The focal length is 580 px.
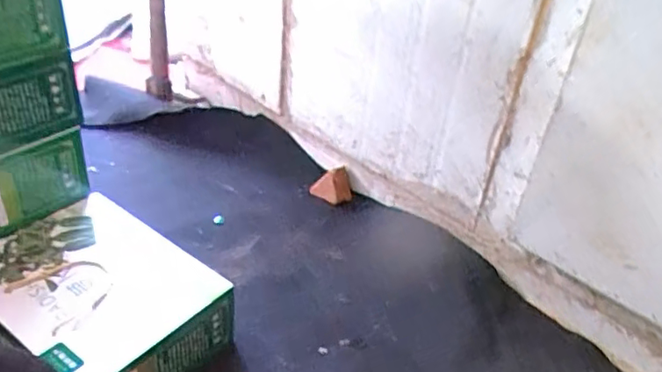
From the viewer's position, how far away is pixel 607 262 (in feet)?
3.007

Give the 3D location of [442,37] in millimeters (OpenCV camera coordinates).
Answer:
(211, -283, 1095)

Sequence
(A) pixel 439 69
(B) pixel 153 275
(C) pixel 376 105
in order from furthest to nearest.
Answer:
1. (C) pixel 376 105
2. (A) pixel 439 69
3. (B) pixel 153 275

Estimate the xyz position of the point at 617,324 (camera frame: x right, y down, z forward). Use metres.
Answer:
(0.498, 0.240, 1.001)

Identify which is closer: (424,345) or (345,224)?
(424,345)

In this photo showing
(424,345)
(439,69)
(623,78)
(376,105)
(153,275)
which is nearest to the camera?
(623,78)

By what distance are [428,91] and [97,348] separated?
29.42 inches

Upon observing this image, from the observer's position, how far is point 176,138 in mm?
1376

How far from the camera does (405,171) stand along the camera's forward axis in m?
1.234

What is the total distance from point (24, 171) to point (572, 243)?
0.916 metres

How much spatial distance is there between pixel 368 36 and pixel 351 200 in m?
0.374

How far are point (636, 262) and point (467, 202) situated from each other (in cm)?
34.0

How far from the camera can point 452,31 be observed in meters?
1.080

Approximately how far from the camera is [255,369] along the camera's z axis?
2.999 feet

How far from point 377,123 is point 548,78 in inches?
15.93

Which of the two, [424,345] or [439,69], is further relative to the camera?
[439,69]

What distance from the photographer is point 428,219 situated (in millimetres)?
1233

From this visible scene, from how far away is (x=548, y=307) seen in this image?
1.099 meters

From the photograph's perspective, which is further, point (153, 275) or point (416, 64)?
point (416, 64)

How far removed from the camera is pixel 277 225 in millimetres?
1269

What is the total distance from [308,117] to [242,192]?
0.239 meters

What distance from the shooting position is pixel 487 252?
116.0 centimetres

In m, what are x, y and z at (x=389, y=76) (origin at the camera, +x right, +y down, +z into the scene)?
(0.122, -0.229, 1.205)
